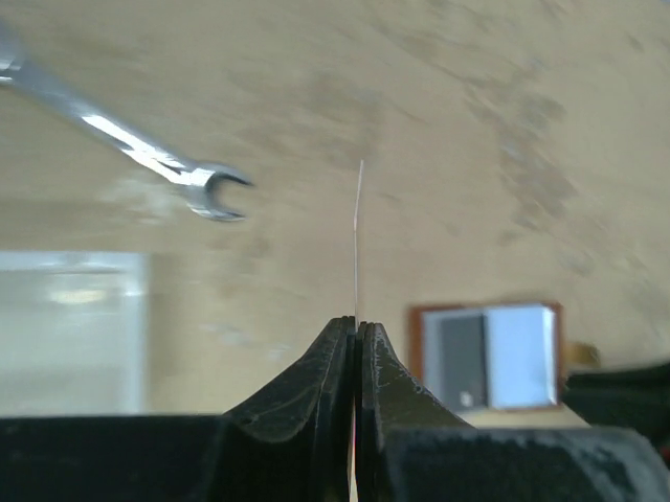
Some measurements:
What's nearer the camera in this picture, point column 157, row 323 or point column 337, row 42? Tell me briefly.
Point column 157, row 323 is closer.

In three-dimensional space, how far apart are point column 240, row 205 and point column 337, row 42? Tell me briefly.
Close to 6.6 in.

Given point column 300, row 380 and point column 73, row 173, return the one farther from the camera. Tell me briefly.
Point column 73, row 173 sits farther back.

